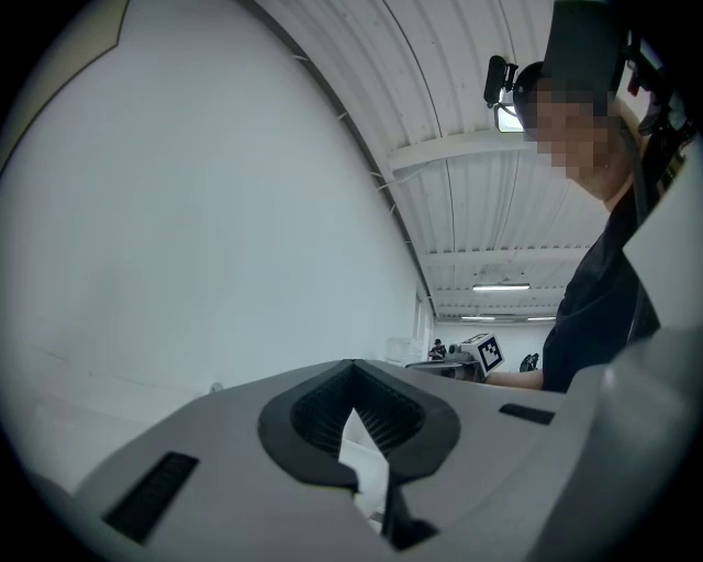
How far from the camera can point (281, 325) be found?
2.116 ft

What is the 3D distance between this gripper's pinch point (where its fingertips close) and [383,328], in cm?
158.1

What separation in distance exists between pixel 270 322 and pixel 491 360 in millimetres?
682

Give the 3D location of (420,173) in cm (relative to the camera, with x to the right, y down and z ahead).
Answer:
(73.5, -113.6, 152.6)

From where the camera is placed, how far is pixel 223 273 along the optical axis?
459 mm

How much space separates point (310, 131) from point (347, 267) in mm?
890

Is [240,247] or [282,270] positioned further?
[282,270]

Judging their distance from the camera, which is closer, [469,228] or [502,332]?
[469,228]

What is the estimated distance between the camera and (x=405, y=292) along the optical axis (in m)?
2.387

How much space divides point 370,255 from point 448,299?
14.882 feet

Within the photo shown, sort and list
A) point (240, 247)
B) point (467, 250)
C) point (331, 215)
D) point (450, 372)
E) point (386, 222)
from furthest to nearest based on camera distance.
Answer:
point (467, 250) > point (386, 222) > point (331, 215) > point (240, 247) > point (450, 372)

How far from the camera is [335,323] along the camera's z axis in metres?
0.951

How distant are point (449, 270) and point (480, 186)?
2112mm

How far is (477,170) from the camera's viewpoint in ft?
4.160

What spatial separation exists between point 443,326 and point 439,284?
301.4 centimetres

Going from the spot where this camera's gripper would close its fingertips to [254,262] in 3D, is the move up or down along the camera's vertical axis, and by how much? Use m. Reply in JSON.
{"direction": "up", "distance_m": 0.116}

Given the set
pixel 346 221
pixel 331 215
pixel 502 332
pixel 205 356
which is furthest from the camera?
pixel 502 332

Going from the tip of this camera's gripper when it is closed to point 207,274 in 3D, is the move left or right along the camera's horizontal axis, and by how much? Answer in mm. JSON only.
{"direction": "left", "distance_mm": 446}

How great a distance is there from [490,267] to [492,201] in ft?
5.749

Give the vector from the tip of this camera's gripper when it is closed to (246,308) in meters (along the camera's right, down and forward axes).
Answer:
(-0.374, 0.048, 0.413)

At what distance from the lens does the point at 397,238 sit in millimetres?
2116

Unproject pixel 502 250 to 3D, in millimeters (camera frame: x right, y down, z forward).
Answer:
(2500, -486, 2172)

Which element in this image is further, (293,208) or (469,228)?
(469,228)

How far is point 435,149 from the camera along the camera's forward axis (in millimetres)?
1130

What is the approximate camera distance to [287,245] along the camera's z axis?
0.686 metres

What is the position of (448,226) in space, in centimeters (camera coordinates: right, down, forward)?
(139.9, -77.0, 213.2)

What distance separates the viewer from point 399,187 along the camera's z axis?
1.554m
